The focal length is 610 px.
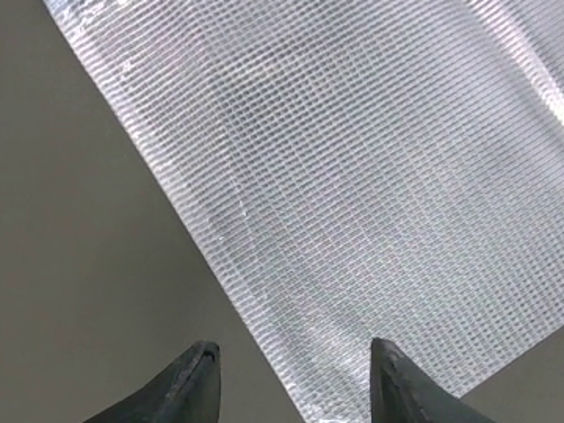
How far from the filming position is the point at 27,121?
9.84 inches

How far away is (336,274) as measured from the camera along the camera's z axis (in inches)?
10.06

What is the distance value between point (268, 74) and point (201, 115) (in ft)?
0.111

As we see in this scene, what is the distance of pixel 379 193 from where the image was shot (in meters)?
0.265

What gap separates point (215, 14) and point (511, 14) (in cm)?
13.6

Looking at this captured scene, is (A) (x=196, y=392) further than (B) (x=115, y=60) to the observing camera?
No

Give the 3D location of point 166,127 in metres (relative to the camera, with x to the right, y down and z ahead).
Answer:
(-0.047, -0.034, 0.256)

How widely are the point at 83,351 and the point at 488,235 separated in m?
0.177

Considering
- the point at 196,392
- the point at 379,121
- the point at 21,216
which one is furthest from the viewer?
the point at 379,121

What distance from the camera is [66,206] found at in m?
0.246

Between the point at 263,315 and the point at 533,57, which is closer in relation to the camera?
the point at 263,315

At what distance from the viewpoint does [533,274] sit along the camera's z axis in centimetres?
26.9

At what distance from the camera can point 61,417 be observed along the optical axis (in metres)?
0.230

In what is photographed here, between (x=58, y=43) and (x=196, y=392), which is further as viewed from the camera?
(x=58, y=43)

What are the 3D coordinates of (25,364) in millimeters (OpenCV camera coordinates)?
(-99, 59, 232)

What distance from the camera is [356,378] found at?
24.9cm

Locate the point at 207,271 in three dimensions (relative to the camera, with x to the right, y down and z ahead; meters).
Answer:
(-0.030, 0.025, 0.249)

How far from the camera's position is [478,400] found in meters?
0.255

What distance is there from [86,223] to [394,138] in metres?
0.134

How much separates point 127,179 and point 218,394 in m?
0.129

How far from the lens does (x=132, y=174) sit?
252mm

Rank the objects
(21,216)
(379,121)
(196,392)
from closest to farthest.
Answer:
(196,392) < (21,216) < (379,121)

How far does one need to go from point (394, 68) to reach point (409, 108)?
19 millimetres
